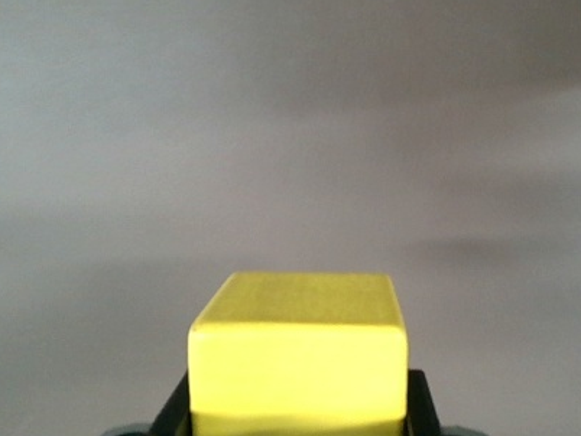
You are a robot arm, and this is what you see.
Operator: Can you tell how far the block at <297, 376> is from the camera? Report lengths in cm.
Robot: 12.8 cm
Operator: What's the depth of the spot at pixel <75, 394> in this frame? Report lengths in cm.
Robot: 37.9 cm
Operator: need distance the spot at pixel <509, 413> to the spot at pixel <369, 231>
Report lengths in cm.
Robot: 14.9 cm
